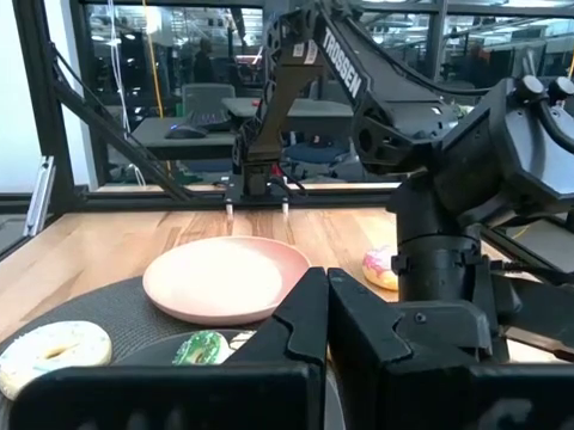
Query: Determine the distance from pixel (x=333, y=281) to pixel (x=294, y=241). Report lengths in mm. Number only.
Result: 526
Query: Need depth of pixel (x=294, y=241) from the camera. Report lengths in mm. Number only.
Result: 619
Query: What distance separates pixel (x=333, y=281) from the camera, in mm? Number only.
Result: 93
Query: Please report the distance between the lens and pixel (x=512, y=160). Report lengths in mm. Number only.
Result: 195
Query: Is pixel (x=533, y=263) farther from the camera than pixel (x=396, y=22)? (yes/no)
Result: no
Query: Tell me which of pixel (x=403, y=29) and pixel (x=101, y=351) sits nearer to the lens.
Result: pixel (x=101, y=351)
